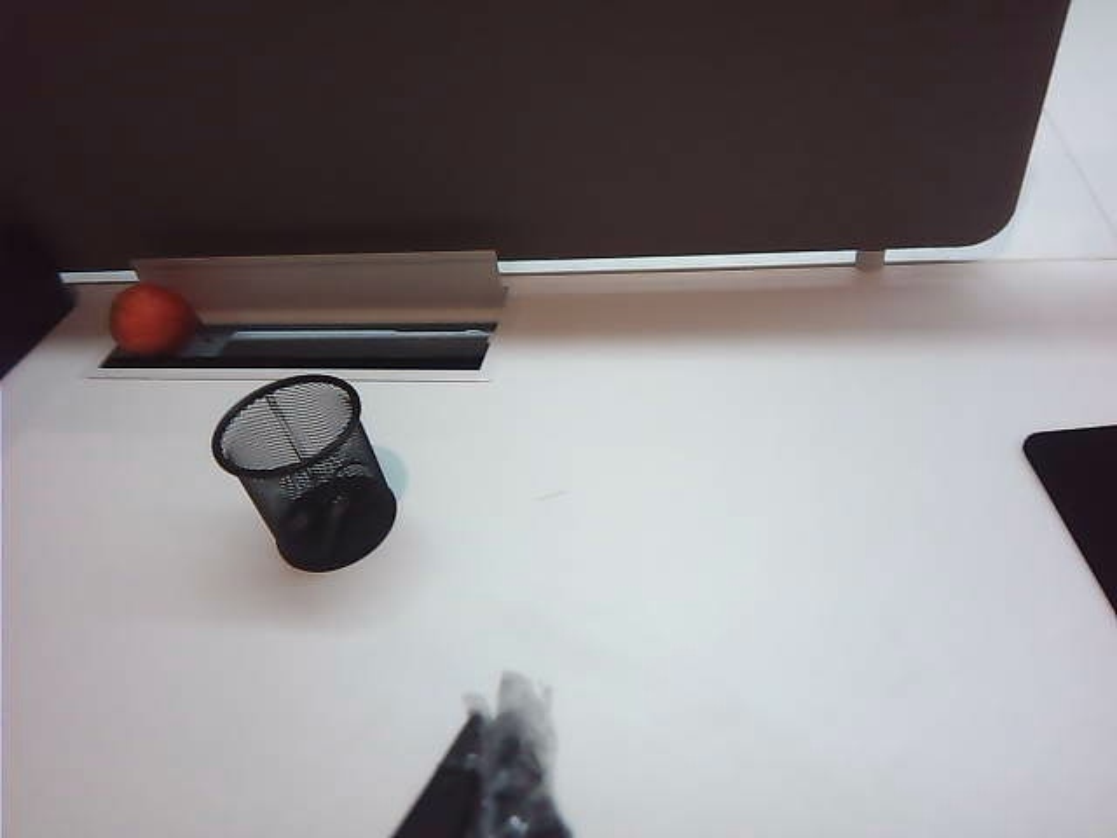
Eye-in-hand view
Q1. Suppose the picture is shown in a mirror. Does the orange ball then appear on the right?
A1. yes

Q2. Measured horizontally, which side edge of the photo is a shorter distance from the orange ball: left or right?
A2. left

